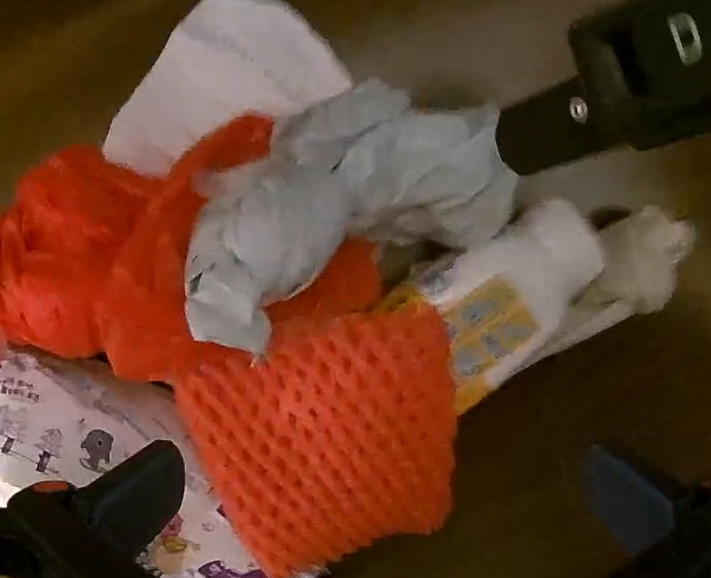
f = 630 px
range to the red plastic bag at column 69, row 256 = 206 millimeters
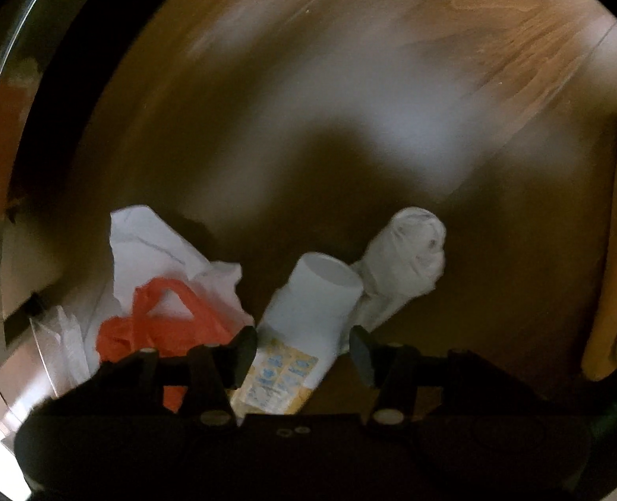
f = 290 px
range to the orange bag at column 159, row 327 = 209 millimeters
